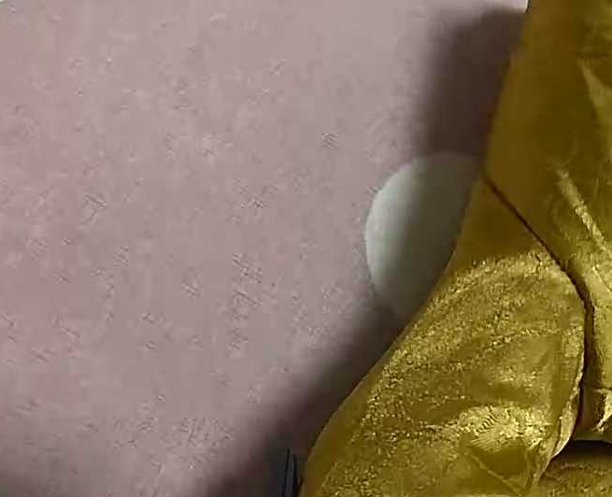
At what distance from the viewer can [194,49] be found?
0.640 ft

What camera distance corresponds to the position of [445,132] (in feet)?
0.700

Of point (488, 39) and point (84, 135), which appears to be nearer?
point (84, 135)

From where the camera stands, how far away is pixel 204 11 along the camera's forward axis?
0.657 feet

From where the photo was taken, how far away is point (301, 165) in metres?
0.193

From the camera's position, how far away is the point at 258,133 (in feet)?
0.631

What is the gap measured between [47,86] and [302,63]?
0.300 ft

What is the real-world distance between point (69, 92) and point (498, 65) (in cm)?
17.4

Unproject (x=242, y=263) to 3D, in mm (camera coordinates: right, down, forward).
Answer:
(-20, 5, 179)

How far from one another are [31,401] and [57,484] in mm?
26

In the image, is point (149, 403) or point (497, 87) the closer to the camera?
point (149, 403)

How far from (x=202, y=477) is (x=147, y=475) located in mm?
17

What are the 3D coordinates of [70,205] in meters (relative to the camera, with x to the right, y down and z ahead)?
(-0.074, -0.014, 0.169)

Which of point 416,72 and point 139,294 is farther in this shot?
point 416,72

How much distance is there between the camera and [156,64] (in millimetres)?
189

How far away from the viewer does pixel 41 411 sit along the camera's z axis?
0.151 m

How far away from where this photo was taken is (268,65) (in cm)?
20.1

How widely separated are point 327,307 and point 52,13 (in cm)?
14.6

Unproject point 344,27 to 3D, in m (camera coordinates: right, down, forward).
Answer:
(0.015, -0.088, 0.216)

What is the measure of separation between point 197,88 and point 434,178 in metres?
0.091

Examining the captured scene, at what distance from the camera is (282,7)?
0.690 feet
